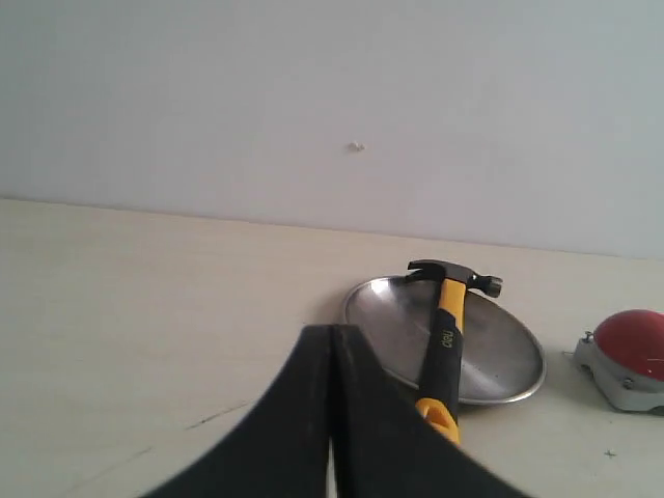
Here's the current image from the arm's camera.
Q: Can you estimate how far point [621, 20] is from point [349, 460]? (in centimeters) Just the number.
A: 74.2
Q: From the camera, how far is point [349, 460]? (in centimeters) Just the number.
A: 7.1
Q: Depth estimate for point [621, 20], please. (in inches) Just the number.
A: 25.5
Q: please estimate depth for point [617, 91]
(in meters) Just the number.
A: 0.692
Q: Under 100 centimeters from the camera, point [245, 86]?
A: Yes
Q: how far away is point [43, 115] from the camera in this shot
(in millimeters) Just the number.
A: 615
